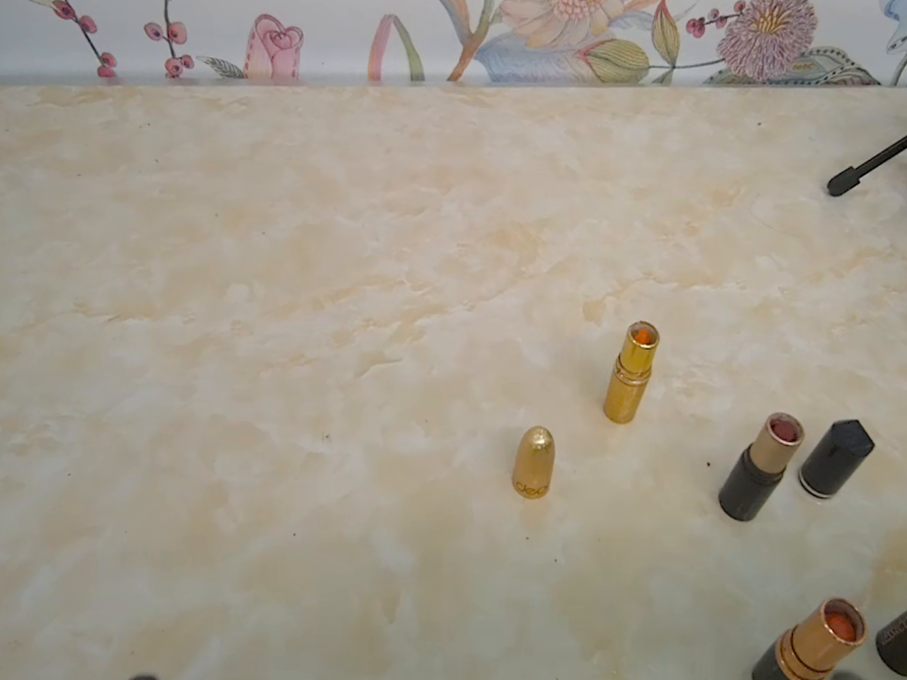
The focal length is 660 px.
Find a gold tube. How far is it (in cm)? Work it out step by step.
Location: (639, 341)
Endpoints: (615, 422), (648, 322)
Apparent size = √((648 − 615)² + (422 − 322)²) = 105 px
True size ≈ 5.7 cm
Depth = focal length × true size / apparent size = 660 × 5.7 / 105 = 35.8 cm
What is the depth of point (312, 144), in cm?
50.3
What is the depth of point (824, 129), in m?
0.580
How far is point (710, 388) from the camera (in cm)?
38.4
